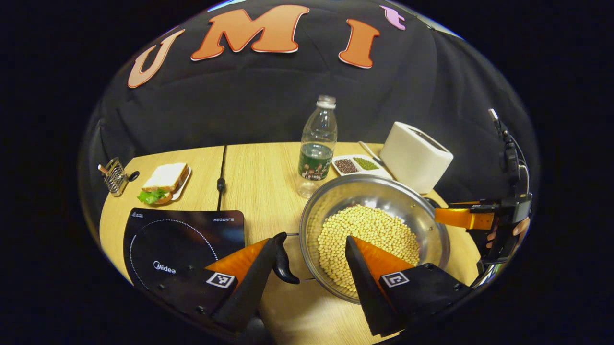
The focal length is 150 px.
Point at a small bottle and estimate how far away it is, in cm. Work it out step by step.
Position in the image: (318, 140)
Edge pixels: (301, 142), (333, 150)
Size in pixels = √((333 − 301)² + (150 − 142)²) = 33 px
Actual size ≈ 5.8 cm
Distance from the camera = focal length × actual size ÷ size in pixels = 150 × 5.8 ÷ 33 = 26.4 cm
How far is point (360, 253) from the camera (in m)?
0.111
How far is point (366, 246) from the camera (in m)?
0.122
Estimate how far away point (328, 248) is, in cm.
21.8
